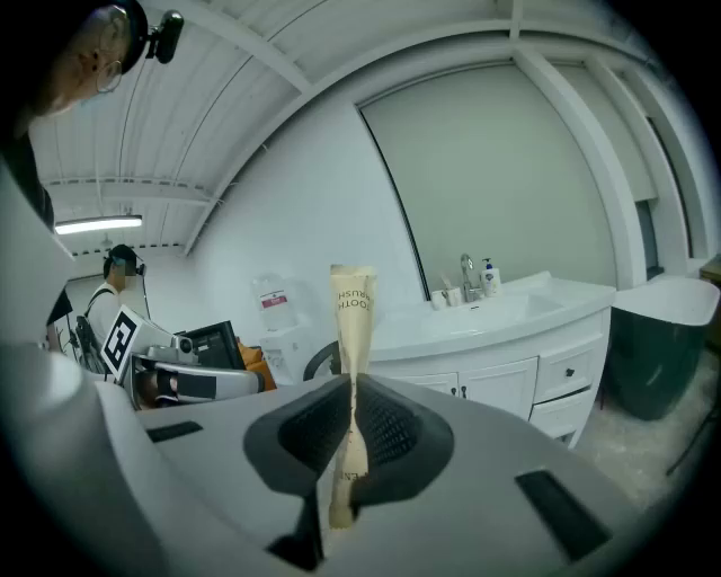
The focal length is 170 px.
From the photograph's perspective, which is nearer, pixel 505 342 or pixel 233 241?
pixel 505 342

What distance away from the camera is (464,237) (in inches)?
36.50

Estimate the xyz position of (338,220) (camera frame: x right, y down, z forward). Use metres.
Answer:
(-0.140, -0.474, 1.144)

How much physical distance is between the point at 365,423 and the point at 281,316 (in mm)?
1326

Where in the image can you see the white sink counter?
(530, 303)

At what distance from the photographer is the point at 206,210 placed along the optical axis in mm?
1832

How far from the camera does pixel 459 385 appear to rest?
502 millimetres

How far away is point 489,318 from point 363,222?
88.4cm

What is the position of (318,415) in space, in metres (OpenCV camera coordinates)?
(-0.021, 0.066, 0.075)

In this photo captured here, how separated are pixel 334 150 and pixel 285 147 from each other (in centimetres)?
62.2

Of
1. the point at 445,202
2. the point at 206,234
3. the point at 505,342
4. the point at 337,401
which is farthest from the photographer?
the point at 206,234

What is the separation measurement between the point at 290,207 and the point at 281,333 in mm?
1037

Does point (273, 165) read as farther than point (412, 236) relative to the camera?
Yes

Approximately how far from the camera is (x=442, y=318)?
75.4 cm

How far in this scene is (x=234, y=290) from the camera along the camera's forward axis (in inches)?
75.65

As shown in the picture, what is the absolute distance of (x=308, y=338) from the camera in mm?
1376

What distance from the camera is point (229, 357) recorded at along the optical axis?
0.87 meters

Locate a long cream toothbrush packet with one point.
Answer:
(352, 320)

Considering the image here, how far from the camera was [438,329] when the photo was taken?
63.6 cm
